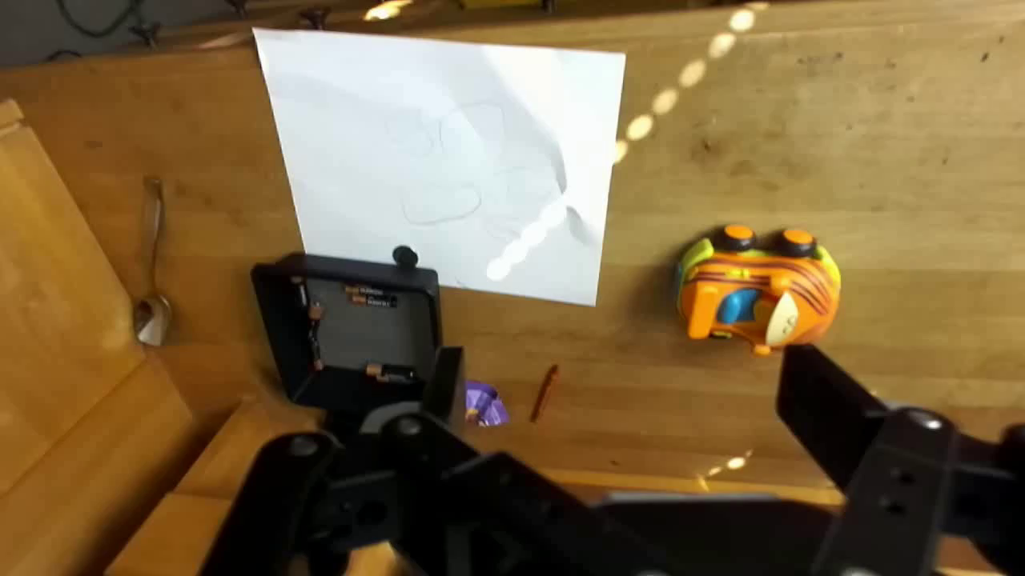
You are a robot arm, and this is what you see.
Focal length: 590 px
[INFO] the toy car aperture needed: 3.2 in
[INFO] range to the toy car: 17.4 in
